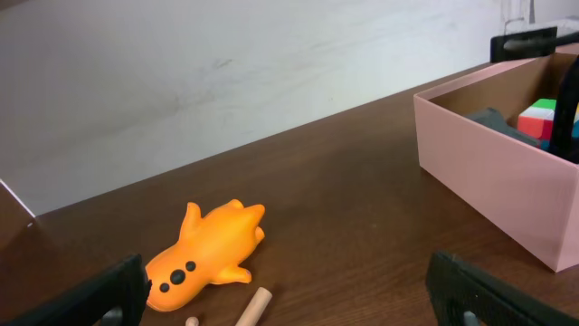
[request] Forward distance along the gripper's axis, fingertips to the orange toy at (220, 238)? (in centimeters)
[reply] The orange toy at (220, 238) is 17.2 centimeters ahead.
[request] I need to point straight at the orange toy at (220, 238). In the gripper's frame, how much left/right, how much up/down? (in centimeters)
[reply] Move 7.3 centimeters to the left and 13.5 centimeters down.
